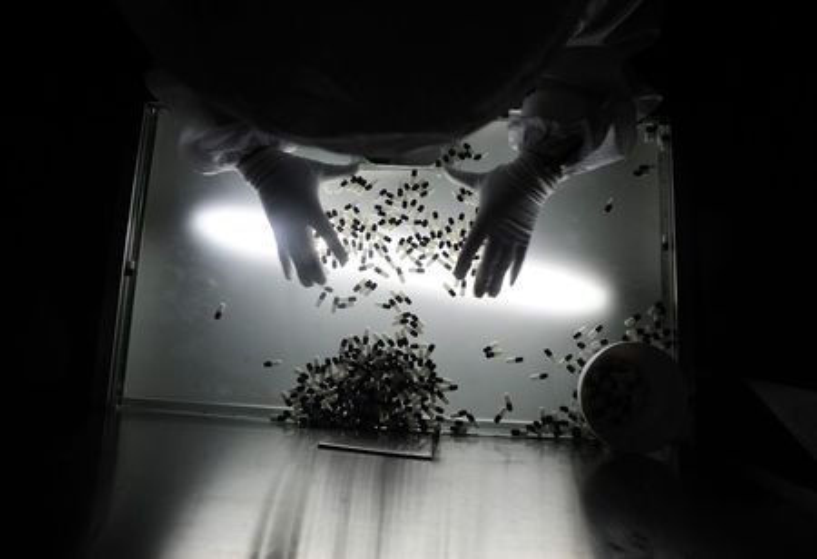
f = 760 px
How far does the latex glove at 503,218 lie from the point of view of this shot? In millimetres, please.
=> 913 millimetres.
